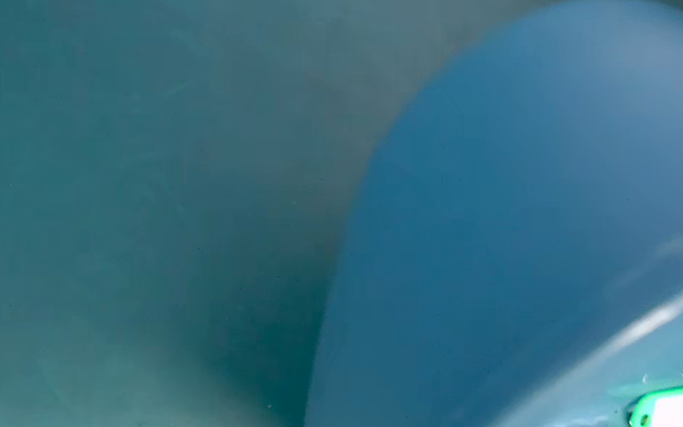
### Work out how far the spot at pixel (229, 65) is from the camera's viewpoint. Answer in cm. A rough figure will do. Reply in plain English.
Roughly 16 cm from the viewpoint.

### Could you estimate how far the spot at pixel (208, 150) is from the camera? Answer in cm. A rough figure will do. Reply in plain English.
Somewhere near 16 cm.

### What's the z-distance of the spot at pixel (196, 113) from the camera? Answer in cm. A rough figure will do. Reply in plain English.
Depth: 16 cm.

### I'd like the distance from the camera to the spot at pixel (192, 117). Answer in cm. A rough figure will do. Reply in plain English.
I'd say 16 cm.

### What is the depth value of the spot at pixel (83, 138)? Answer in cm. A rough figure will do. Reply in plain English.
Approximately 15 cm.

### Find the distance between the spot at pixel (178, 411) and the camera. Answer in cm. A rough figure will do. Reply in plain English.
It's roughly 14 cm from the lens.

### Let me know the depth of the spot at pixel (90, 165). Answer in cm. A rough figure will do. Reply in plain English.
About 15 cm.

